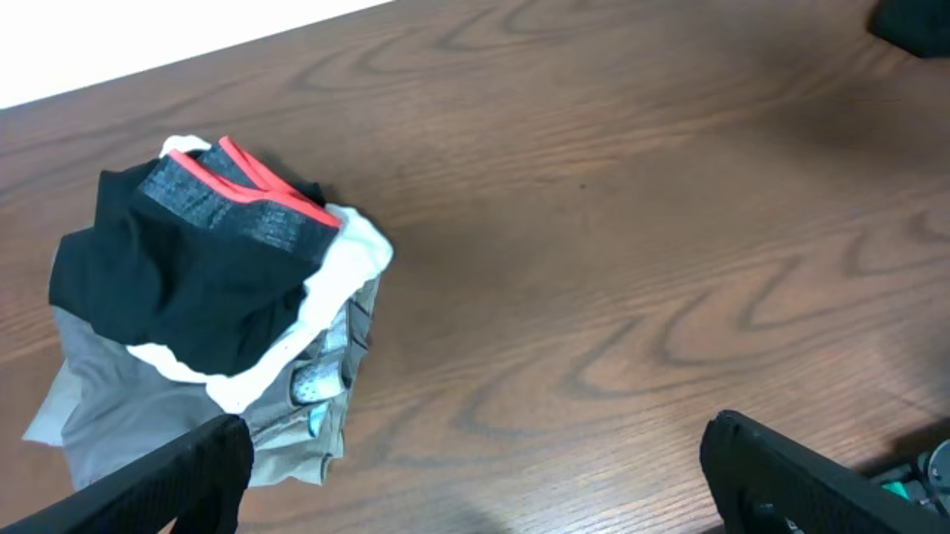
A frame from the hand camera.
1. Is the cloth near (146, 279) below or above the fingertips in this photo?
Above.
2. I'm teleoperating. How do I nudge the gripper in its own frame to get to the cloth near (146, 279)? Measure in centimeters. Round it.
26 cm to the left, 10 cm down and 26 cm forward.
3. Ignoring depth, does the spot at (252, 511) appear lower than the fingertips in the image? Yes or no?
Yes.
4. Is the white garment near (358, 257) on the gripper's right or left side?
Left.
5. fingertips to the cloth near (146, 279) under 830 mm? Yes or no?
Yes.
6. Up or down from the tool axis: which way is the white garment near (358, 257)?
Down.
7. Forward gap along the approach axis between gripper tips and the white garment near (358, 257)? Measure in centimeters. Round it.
~35 cm.
